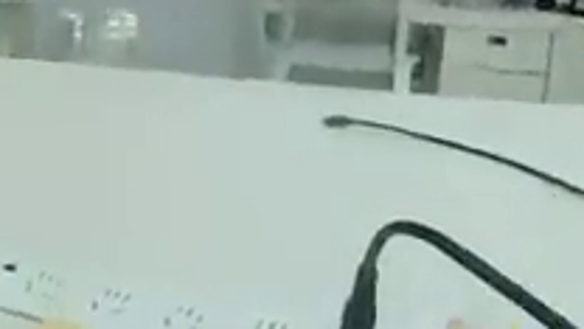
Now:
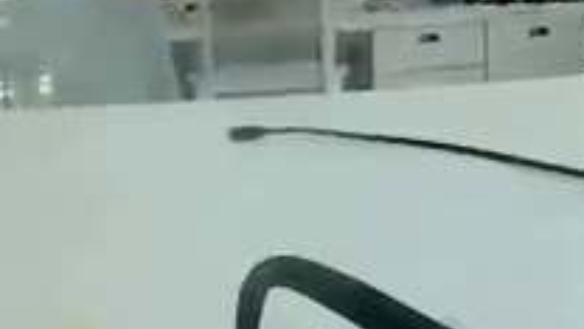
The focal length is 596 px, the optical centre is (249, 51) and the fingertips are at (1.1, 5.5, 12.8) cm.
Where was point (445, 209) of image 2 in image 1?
[492, 209]
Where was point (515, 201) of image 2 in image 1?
[546, 212]
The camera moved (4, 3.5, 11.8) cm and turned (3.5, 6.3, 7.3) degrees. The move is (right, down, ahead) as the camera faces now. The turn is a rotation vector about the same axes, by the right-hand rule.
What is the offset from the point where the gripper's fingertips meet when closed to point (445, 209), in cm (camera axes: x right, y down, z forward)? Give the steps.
Match in image 1: (492, 209)
Lens distortion: too large to triangulate
Depth ≈ 33.2 cm
Right of the camera ≈ 11.6 cm
Down from the camera ≈ 9.4 cm
From the fingertips = (right, down, depth) - fingertips = (11.6, 9.4, 33.2) - (1.1, 5.5, 12.8) = (10.5, 3.9, 20.4) cm
Between the fingers? no
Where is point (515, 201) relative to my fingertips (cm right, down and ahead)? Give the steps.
Match in image 1: (546, 212)
Lens distortion: too large to triangulate
Depth ≈ 33.0 cm
Right of the camera ≈ 16.2 cm
Down from the camera ≈ 9.1 cm
From the fingertips = (right, down, depth) - fingertips = (16.2, 9.1, 33.0) - (1.1, 5.5, 12.8) = (15.1, 3.6, 20.2) cm
Between the fingers? no
